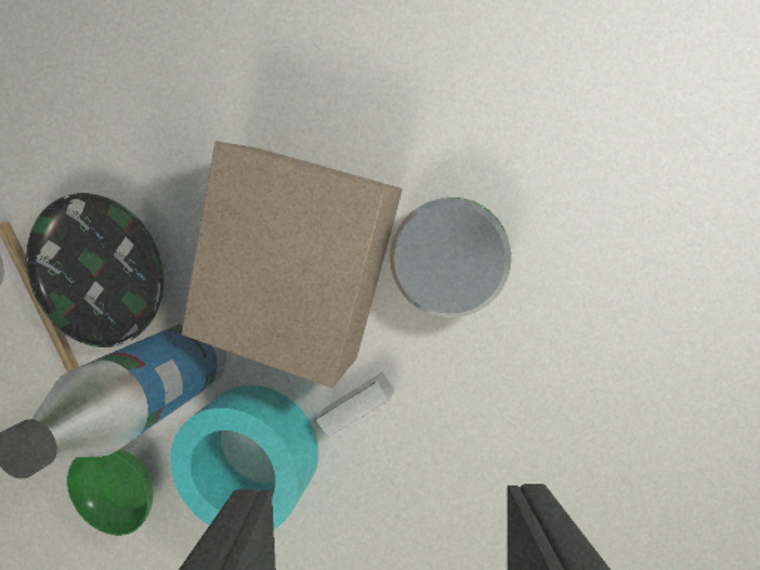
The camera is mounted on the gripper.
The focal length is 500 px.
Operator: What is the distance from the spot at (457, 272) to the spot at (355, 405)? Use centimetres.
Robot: 13.8
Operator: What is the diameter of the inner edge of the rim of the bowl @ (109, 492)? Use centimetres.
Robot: 8.6
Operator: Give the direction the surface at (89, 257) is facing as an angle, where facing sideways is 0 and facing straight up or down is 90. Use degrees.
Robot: 90
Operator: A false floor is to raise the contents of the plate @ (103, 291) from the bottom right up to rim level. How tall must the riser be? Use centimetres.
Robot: 1.6
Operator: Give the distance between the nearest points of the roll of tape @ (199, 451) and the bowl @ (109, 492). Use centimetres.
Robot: 5.1
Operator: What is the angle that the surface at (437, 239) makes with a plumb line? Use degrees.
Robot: 90
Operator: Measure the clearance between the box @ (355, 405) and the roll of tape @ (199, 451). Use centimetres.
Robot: 1.8
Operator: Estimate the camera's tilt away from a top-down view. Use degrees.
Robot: 17
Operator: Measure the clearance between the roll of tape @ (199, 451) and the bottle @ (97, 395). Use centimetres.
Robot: 1.2
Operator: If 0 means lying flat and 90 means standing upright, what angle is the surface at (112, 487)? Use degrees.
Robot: 0
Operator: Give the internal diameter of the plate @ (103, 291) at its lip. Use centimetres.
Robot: 13.2
